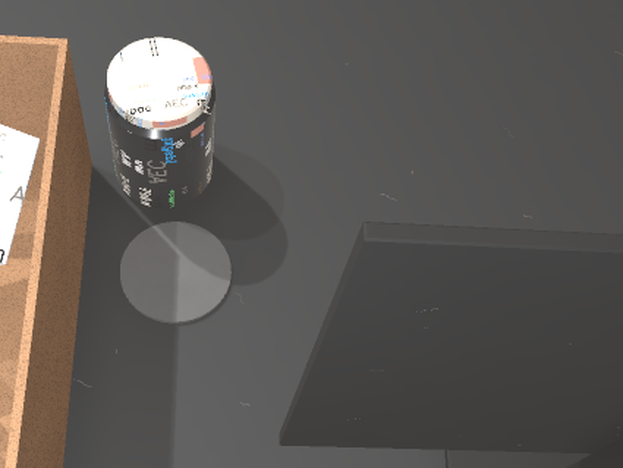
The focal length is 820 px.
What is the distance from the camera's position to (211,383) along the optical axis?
0.672 m

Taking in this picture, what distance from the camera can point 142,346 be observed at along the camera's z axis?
67.9 centimetres

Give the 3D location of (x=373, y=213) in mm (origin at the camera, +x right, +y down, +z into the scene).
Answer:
(57, -19, 770)

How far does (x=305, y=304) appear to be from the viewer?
2.354 feet

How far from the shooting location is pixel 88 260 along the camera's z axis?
27.92 inches

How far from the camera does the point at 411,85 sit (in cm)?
84.6

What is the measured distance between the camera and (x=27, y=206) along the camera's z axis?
0.722 metres

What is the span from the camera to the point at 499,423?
1.723 ft

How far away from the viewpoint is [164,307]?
69.4cm

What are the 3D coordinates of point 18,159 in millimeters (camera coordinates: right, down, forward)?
(-217, -55, 602)

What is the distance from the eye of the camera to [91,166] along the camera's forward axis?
0.751 metres

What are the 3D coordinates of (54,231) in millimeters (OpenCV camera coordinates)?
(-179, -2, 569)
